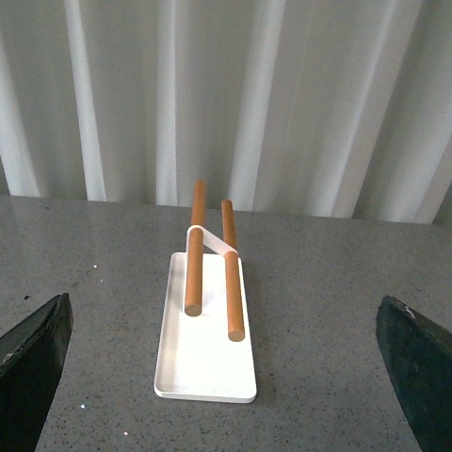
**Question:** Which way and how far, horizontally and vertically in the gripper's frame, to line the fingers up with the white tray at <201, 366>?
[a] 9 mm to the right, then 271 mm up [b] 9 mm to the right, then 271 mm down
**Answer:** [b]

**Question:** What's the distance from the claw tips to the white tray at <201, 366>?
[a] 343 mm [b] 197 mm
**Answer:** [a]

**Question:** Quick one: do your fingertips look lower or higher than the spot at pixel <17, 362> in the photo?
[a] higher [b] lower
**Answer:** [a]

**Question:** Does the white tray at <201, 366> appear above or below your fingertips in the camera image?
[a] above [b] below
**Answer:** [b]

